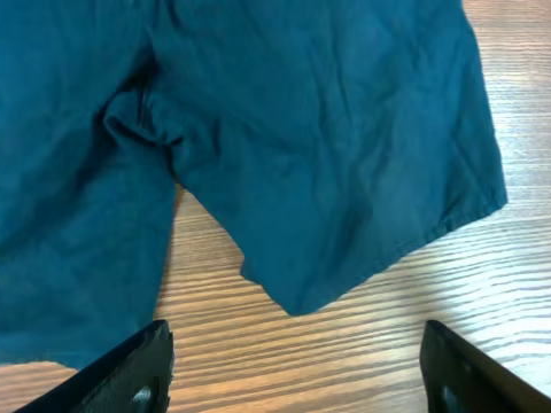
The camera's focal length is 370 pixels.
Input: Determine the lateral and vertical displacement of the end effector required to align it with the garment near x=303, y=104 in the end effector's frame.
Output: Right 0.002 metres, then up 0.017 metres
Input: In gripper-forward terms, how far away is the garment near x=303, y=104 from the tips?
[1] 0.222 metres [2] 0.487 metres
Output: 1
